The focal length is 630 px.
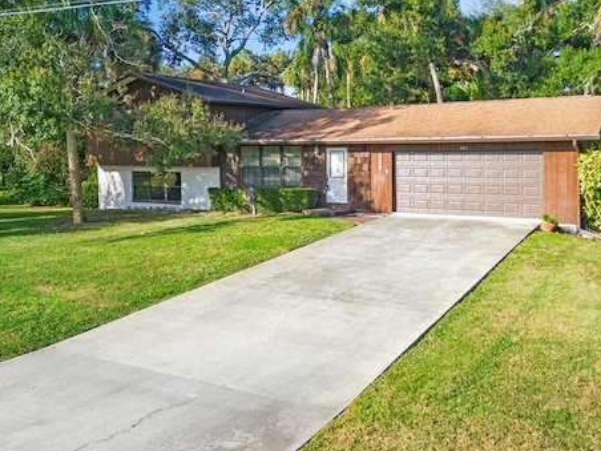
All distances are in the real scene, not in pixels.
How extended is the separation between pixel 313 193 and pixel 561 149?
7.35 meters

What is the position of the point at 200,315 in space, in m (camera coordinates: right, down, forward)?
(-1.52, 1.38, 9.65)

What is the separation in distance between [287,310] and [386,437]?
4.26 metres

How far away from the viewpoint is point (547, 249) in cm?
1329

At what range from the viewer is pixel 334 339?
8405 mm

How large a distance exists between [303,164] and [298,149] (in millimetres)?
535

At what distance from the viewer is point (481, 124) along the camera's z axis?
1757 centimetres

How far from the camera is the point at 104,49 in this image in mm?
19769

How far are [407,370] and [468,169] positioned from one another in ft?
36.1

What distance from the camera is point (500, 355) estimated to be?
7.52 m

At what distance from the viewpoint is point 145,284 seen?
11396 mm

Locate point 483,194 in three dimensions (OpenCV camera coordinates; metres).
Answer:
(4.98, -0.83, 17.05)

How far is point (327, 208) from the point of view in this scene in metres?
19.5

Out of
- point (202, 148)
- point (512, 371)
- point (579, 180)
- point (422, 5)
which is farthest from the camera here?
point (422, 5)

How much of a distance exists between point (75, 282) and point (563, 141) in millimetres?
11840

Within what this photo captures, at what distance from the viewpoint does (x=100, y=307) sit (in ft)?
33.1

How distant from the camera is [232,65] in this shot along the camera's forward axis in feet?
172

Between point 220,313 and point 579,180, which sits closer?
point 220,313

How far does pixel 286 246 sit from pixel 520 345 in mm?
7056

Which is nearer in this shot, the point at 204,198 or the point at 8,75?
the point at 8,75

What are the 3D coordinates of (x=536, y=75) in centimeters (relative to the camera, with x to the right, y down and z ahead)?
(1054, -671, 2794)

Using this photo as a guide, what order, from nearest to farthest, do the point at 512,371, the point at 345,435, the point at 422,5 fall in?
the point at 345,435, the point at 512,371, the point at 422,5

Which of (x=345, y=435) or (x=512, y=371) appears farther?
(x=512, y=371)
